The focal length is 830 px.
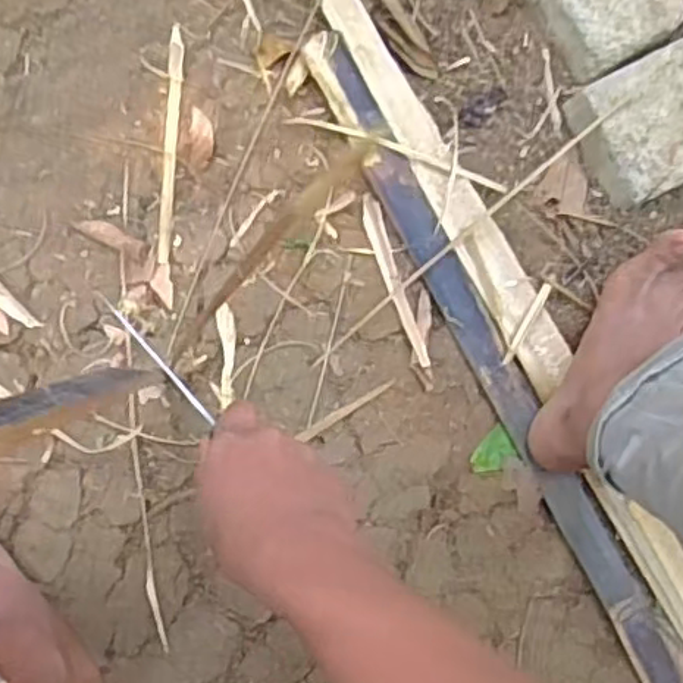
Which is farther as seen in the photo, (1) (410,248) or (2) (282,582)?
(1) (410,248)

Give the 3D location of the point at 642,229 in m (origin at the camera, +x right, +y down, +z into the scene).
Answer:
(0.262, -0.096, 0.718)

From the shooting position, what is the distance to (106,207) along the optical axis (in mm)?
701

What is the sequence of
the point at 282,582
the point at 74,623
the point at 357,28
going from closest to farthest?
the point at 282,582
the point at 74,623
the point at 357,28

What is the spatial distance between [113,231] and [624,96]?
0.43 metres

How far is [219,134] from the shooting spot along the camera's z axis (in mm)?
719

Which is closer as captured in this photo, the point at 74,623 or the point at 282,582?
the point at 282,582

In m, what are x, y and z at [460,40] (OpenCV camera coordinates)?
(0.105, -0.260, 0.741)

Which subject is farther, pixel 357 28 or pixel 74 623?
pixel 357 28

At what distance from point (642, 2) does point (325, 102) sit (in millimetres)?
280

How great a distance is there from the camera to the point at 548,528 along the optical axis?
0.70 metres

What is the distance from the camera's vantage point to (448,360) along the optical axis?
70.0 centimetres

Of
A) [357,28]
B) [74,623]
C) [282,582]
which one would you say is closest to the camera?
[282,582]

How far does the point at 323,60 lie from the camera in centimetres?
71.2

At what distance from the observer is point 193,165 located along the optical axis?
0.71 meters

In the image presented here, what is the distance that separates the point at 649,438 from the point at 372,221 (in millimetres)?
300

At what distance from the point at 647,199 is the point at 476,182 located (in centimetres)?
14.4

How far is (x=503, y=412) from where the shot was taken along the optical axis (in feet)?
2.28

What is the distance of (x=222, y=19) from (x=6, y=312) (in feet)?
1.00

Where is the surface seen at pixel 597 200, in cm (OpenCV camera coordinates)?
(22.2, -12.1, 72.1)

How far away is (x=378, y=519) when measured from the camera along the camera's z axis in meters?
0.68

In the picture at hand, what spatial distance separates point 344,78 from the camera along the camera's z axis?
2.345 feet

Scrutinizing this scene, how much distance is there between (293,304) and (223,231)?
0.273 ft
